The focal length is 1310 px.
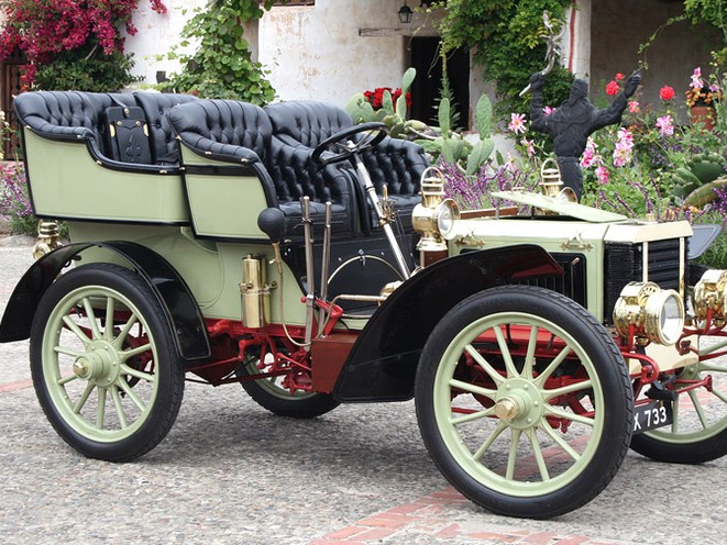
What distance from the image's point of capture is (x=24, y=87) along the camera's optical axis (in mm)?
17734

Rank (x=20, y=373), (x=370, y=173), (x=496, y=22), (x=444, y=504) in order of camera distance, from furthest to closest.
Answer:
(x=496, y=22)
(x=20, y=373)
(x=370, y=173)
(x=444, y=504)

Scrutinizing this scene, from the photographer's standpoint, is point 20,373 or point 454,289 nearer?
point 454,289

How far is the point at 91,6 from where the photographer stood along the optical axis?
56.0 ft

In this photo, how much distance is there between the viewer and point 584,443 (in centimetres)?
507

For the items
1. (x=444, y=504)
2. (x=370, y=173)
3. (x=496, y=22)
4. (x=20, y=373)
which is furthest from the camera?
(x=496, y=22)

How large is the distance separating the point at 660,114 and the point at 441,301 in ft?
35.1

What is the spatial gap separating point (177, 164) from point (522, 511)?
1.96m

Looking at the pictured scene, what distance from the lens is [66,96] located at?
5427mm

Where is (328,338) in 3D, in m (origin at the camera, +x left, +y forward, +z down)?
(0.12, 4.56, 0.23)

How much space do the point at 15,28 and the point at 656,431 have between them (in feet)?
47.6

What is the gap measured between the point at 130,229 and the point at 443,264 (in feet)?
5.07

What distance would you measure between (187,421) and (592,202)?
5.26m

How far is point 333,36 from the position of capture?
55.9ft

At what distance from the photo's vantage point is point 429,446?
4.10 m

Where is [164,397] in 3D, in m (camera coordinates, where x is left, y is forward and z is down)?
(0.71, 4.67, 0.44)

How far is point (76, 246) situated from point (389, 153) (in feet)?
4.25

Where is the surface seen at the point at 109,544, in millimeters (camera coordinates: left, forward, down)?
(745, 3869, 799)

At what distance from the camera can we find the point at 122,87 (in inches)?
682

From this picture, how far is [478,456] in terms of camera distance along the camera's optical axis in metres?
4.10

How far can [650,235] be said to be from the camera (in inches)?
165

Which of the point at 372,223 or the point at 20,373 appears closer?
the point at 372,223

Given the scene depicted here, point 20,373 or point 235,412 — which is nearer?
point 235,412
